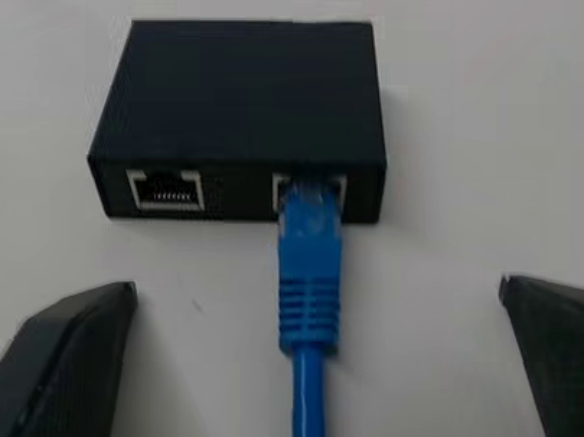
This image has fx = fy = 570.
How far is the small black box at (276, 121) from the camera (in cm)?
11.2
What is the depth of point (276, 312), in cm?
10.7
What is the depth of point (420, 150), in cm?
13.0
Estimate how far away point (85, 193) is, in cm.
12.5
